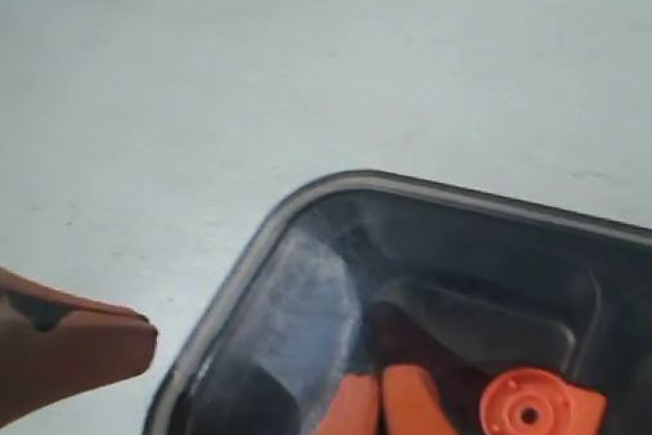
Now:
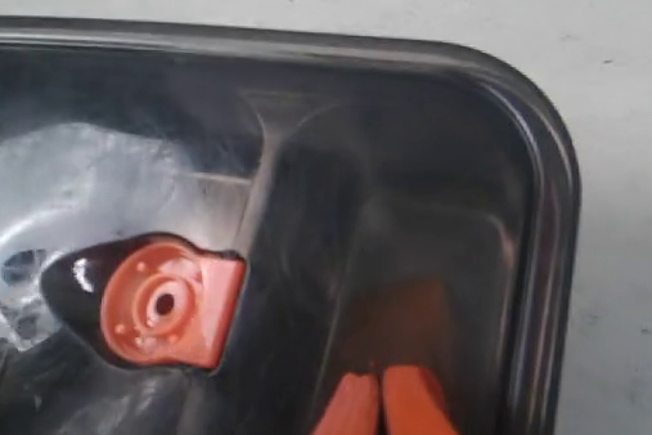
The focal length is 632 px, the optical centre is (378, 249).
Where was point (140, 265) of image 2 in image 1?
[511, 383]
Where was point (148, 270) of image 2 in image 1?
[517, 388]
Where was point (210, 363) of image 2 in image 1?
out of view
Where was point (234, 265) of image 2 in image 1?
[602, 399]
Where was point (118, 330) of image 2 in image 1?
[494, 428]
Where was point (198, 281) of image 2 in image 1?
[564, 404]
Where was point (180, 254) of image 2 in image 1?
[549, 381]
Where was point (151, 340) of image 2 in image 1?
out of view
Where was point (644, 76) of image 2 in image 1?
out of view
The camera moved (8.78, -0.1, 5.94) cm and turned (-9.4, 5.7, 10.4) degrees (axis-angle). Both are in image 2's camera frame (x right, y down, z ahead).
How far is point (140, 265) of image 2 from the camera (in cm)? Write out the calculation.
Match in image 1: (511, 383)
Lens distortion: small
With the camera's turn undone = (511, 383) rotated by (9.4, -5.7, -10.4) degrees = (457, 257)
Shift in x = 457 - 140 = 317 px
Pixels from centre = 457 - 378 = 79 px
Depth = (focal length * move right - pixels from centre * move ahead) / shift = (632 * 8.78 - 79 * 5.94) / 317 = (5548.96 - 469.26) / 317 = 5079.7 / 317 = 16.0 cm
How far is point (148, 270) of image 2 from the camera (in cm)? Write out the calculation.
Match in image 1: (517, 388)
Lens distortion: small
With the camera's turn undone = (517, 388) rotated by (9.4, -5.7, -10.4) degrees = (463, 261)
Shift in x = 463 - 148 = 315 px
Pixels from centre = 463 - 378 = 85 px
Depth = (focal length * move right - pixels from centre * move ahead) / shift = (632 * 8.78 - 85 * 5.94) / 315 = (5548.96 - 504.9) / 315 = 5044.06 / 315 = 16.0 cm
